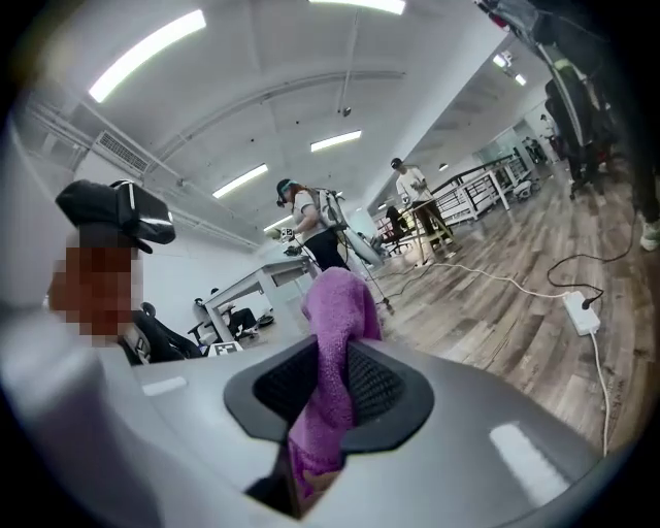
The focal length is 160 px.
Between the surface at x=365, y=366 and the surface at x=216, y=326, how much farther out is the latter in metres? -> Approximately 0.74 m
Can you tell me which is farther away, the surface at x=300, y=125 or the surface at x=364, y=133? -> The surface at x=364, y=133
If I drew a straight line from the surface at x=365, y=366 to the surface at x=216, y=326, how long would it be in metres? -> Approximately 1.14 m
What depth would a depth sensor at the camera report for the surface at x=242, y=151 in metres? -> Approximately 2.70 m
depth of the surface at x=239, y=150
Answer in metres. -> Approximately 2.63 m
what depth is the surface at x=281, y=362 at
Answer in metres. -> Approximately 0.07 m
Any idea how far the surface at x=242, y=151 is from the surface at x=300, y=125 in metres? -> Approximately 1.39 m
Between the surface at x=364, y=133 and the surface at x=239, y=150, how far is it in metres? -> Approximately 3.24 m
